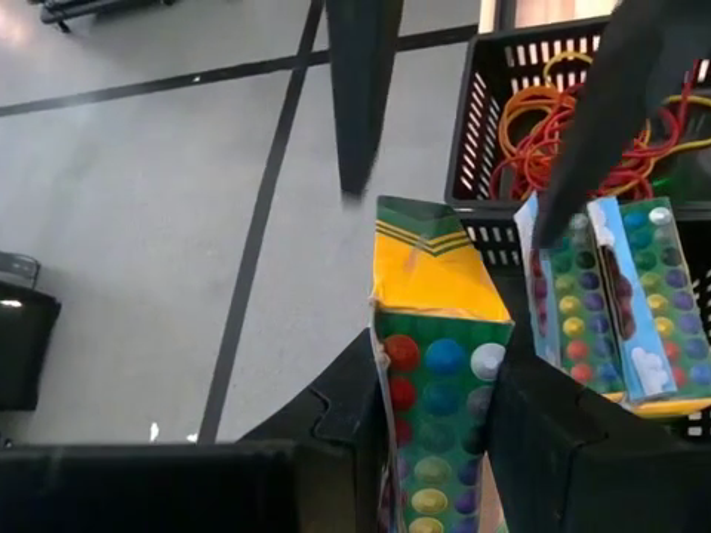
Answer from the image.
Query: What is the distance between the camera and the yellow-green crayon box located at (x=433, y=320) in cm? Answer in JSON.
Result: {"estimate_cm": 8.4}
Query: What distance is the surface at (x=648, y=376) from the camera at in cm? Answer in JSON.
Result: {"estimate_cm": 13.9}
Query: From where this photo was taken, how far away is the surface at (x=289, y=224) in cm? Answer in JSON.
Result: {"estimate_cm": 171.5}
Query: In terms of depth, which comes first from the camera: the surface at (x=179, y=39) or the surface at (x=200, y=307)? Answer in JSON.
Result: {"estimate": "surface at (x=200, y=307)"}
